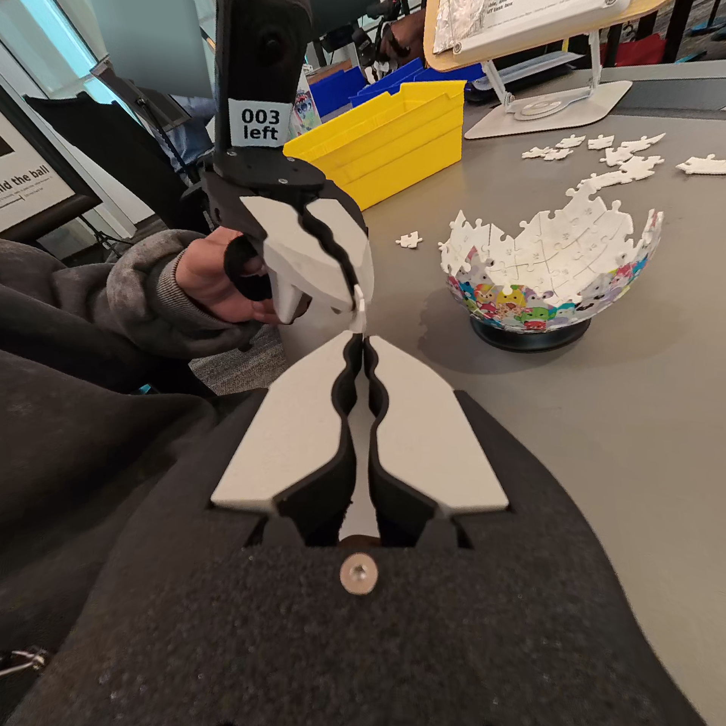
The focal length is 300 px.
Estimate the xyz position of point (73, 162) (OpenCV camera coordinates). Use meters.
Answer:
(-3.499, -2.422, 3.678)

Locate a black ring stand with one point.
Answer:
(526,338)

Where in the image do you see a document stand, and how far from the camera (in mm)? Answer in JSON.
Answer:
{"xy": [550, 106], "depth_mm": 522}

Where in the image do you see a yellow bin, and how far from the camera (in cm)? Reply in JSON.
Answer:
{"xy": [393, 133], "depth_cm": 45.4}

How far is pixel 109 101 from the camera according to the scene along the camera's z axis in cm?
360.0

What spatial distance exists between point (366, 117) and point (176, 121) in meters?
1.444

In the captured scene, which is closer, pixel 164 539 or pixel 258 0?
pixel 164 539

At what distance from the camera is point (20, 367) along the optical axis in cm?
20.6

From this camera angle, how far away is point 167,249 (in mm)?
258

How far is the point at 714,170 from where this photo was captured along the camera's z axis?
0.302 meters

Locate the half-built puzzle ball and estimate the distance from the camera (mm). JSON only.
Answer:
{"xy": [550, 255], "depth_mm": 265}

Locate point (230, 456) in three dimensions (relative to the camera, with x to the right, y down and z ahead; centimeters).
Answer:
(-3.2, 2.2, 7.2)

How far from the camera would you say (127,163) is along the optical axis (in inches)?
39.84

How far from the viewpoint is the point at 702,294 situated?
225 mm

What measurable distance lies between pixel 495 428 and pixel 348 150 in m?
0.493

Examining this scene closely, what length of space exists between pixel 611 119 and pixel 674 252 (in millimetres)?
338

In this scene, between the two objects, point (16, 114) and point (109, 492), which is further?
point (16, 114)

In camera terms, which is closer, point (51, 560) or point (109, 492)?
point (51, 560)

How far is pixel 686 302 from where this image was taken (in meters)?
0.225

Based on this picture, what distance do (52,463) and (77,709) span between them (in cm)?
22.7

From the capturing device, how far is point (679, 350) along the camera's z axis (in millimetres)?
205
